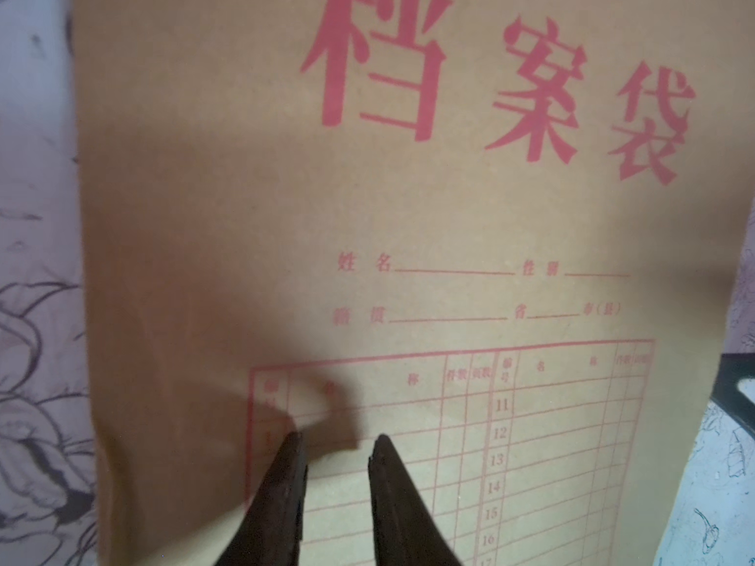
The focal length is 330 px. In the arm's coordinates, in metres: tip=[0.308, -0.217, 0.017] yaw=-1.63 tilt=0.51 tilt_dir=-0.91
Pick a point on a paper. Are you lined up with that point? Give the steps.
Paper: at (416, 192)
Where the gripper would land: (335, 443)
Error right in the picture: about 0.023 m
Error up in the picture: about 0.069 m
Picture right, in the arm's axes = (cos(yaw), sin(yaw)) = (cos(-1.63), sin(-1.63)) = (-0.059, -0.998)
Picture up, in the arm's axes = (-sin(yaw), cos(yaw)) = (0.998, -0.059)
Move = error right * picture right + error up * picture up = 0.023 * (-0.059, -0.998) + 0.069 * (0.998, -0.059) = (0.068, -0.027) m
Target = tip + move = (0.308, -0.217) + (0.068, -0.027) = (0.376, -0.244) m
Length of the move = sqrt(0.068^2 + (-0.027)^2) = 0.073 m
Lined up (within 0.02 m)? 0.073 >= 0.02, so no
